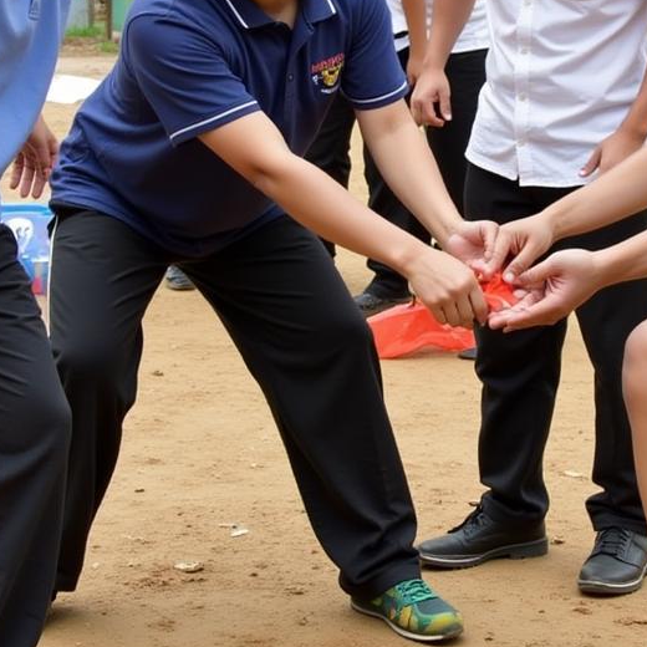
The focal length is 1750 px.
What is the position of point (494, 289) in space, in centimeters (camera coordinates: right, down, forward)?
(39, -8, 400)

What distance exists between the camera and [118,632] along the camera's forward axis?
437 cm

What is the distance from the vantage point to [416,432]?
609cm

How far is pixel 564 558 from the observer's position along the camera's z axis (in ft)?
16.0

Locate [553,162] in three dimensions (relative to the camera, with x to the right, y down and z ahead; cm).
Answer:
(63, -45, 480)

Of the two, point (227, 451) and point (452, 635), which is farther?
point (227, 451)

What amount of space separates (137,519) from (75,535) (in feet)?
3.11

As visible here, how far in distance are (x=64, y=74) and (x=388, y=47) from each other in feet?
35.2

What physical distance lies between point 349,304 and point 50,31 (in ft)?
3.58

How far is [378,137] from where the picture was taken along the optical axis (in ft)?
14.0

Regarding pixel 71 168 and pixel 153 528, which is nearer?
pixel 71 168

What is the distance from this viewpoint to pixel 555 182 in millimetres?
4794

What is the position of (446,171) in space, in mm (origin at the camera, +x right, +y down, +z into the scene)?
(502, -625, 7156)

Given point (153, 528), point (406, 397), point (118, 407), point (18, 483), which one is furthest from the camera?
point (406, 397)

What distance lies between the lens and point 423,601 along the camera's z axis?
4.28 m

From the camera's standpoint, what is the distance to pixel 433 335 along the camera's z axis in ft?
23.8

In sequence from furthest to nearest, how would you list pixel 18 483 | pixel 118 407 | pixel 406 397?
pixel 406 397 → pixel 118 407 → pixel 18 483

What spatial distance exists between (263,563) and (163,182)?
4.07 ft

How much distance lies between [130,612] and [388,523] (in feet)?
2.31

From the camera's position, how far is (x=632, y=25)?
4.85 metres

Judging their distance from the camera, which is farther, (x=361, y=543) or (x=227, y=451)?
(x=227, y=451)

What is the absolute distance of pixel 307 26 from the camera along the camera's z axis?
4.03m

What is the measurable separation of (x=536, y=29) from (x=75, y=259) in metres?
1.54
